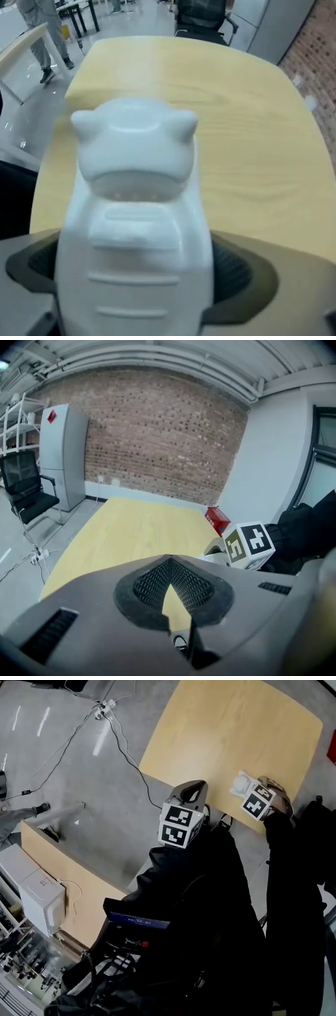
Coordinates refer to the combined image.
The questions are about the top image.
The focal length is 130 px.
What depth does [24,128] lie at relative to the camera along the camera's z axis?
2.785 ft

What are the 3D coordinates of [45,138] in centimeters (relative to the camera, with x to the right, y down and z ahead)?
(-113.4, -28.3, 85.0)

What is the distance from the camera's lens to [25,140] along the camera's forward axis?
32.24 inches

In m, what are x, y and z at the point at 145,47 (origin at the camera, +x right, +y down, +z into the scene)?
(-0.037, -0.283, 0.233)

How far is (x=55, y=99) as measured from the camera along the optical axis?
969mm

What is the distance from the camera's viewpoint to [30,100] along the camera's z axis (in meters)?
0.95

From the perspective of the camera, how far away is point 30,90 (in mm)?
986

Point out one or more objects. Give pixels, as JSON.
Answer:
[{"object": "dish", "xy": [132, 194]}]

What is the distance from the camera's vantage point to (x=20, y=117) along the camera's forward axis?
87.1 cm

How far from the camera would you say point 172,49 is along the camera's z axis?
235mm

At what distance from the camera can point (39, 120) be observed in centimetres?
89.1
